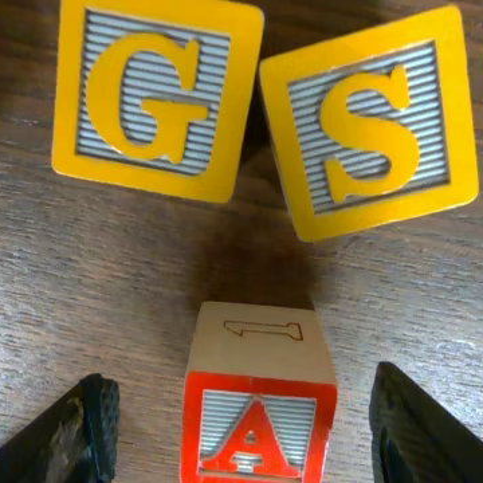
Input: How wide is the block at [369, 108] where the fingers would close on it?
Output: 1.2 inches
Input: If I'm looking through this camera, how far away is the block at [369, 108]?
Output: 2.6 inches
